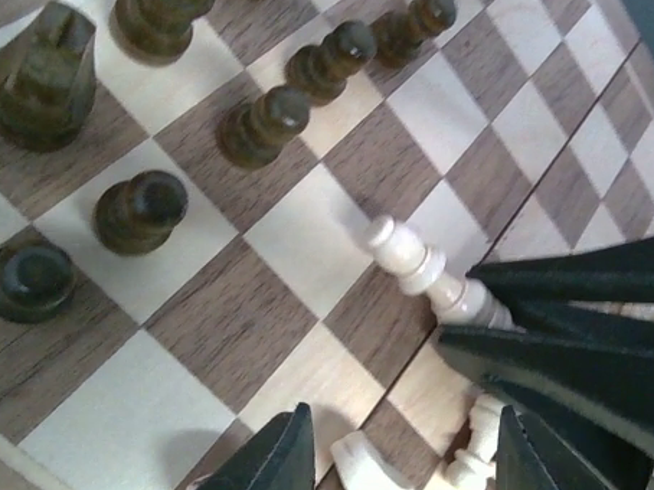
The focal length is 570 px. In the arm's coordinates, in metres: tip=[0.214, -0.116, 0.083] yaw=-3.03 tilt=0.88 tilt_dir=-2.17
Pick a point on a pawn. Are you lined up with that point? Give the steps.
Pawn: at (137, 214)
Where the gripper would land if it went straight down: (276, 413)
Offset right in the image ≈ -0.040 m
Offset up in the image ≈ 0.039 m
Image right, in the arm's axes = (cos(yaw), sin(yaw)) = (cos(-3.03), sin(-3.03)) = (-0.994, -0.111)
Image up, in the arm's axes = (-sin(yaw), cos(yaw)) = (0.111, -0.994)
Move = offset right × image right + offset up × image up = -0.040 × (-0.994, -0.111) + 0.039 × (0.111, -0.994) = (0.044, -0.034) m
New position = tip + move = (0.214, -0.116) + (0.044, -0.034) = (0.258, -0.150) m
Length of the move = √(0.044² + (-0.034)²) = 0.056 m
Lined up (within 0.02 m)? 0.056 ≥ 0.02, so no
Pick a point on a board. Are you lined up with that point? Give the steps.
Board: at (522, 141)
Where the gripper would land if it went straight down: (276, 413)
Offset right in the image ≈ 0.087 m
Offset up in the image ≈ 0.088 m
Image right, in the arm's axes = (cos(yaw), sin(yaw)) = (cos(-3.03), sin(-3.03)) = (-0.994, -0.111)
Image up, in the arm's axes = (-sin(yaw), cos(yaw)) = (0.111, -0.994)
Move = offset right × image right + offset up × image up = 0.087 × (-0.994, -0.111) + 0.088 × (0.111, -0.994) = (-0.077, -0.097) m
New position = tip + move = (0.214, -0.116) + (-0.077, -0.097) = (0.137, -0.213) m
Length of the move = √((-0.077)² + (-0.097)²) = 0.124 m
Lined up (within 0.02 m)? 0.124 ≥ 0.02, so no
